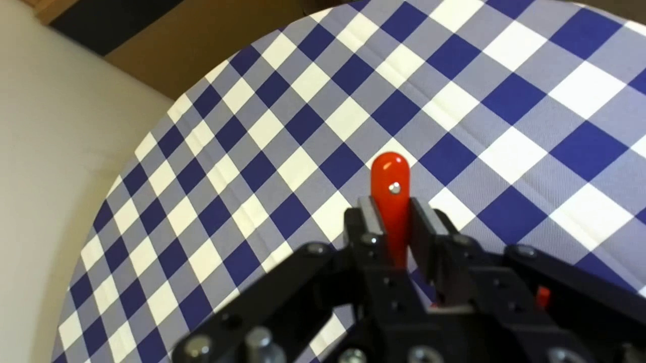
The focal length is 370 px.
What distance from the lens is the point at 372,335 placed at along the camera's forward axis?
8.7cm

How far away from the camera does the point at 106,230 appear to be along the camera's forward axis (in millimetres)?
594

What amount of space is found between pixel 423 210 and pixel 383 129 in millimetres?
281

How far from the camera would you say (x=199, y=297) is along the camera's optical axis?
477mm

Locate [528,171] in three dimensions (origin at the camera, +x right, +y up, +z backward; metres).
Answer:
(0.194, 0.009, -0.349)

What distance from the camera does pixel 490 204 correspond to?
1.166 ft

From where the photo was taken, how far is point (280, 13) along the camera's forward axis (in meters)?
1.09

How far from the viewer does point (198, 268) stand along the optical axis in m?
0.49

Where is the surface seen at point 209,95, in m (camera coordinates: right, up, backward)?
(-0.173, 0.133, -0.569)

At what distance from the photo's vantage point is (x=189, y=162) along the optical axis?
1.808 ft

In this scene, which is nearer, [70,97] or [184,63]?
[70,97]

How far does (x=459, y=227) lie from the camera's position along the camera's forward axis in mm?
362

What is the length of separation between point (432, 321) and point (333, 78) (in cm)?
42.7

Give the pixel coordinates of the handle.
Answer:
(390,176)

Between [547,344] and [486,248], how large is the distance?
294 mm

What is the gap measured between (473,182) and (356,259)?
28.7 centimetres

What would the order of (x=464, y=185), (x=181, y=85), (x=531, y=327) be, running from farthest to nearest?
1. (x=181, y=85)
2. (x=464, y=185)
3. (x=531, y=327)

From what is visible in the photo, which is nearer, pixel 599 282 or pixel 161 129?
pixel 599 282
